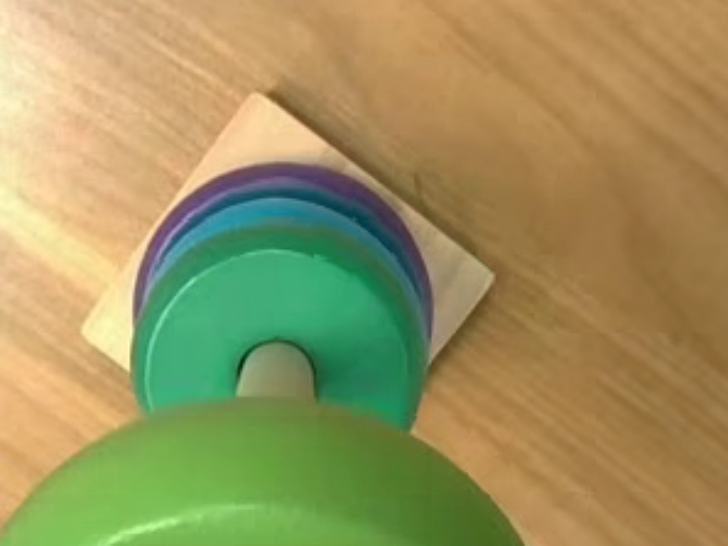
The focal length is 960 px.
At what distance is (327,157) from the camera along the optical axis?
0.256 meters

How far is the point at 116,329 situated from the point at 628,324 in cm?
14.9

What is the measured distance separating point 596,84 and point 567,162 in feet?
0.075

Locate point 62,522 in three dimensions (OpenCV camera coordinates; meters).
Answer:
(-0.024, 0.020, 0.072)

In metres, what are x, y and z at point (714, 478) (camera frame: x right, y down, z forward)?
(0.105, 0.063, 0.298)

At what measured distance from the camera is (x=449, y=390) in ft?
0.947

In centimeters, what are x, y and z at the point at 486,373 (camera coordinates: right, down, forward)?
(3.6, 3.0, 28.9)

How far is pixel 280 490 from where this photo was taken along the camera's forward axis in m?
0.070

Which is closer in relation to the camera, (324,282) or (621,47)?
(324,282)

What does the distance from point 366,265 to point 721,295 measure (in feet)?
0.478

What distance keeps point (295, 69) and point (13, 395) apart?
0.129 meters

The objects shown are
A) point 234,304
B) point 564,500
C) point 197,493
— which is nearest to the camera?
point 197,493

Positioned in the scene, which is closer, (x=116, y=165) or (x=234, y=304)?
(x=234, y=304)

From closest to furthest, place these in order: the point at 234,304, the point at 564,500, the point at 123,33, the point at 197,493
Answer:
the point at 197,493
the point at 234,304
the point at 123,33
the point at 564,500

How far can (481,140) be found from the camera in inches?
10.92

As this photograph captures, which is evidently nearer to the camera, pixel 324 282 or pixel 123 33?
pixel 324 282

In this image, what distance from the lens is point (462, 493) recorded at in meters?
0.078

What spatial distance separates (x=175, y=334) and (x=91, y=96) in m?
0.119

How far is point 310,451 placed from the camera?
75 millimetres

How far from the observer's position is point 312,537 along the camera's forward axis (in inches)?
2.72

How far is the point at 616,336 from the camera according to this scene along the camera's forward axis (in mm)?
289

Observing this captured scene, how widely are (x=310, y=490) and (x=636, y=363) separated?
0.773 feet

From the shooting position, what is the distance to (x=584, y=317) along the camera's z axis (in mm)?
287
